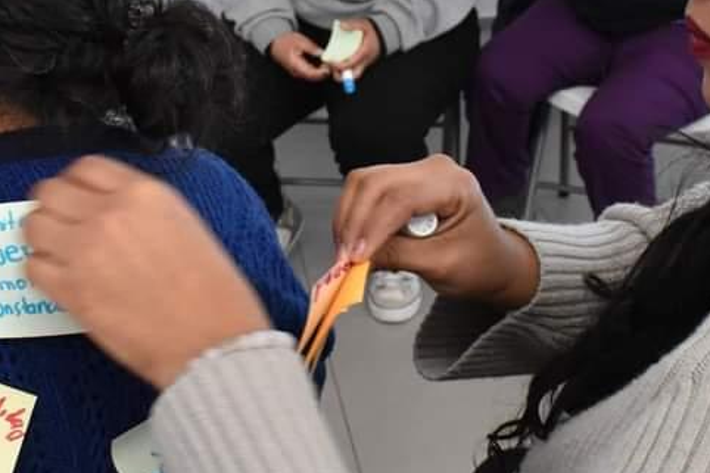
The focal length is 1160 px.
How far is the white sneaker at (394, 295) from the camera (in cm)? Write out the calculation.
Edge pixels: (365, 299), (422, 299)
Actual size across the view ≈ 12.3 cm
Apparent size = 422 - 365 = 57 px
Depth = focal length × actual size / apparent size = 1160 × 12.3 / 57 = 250.3 cm
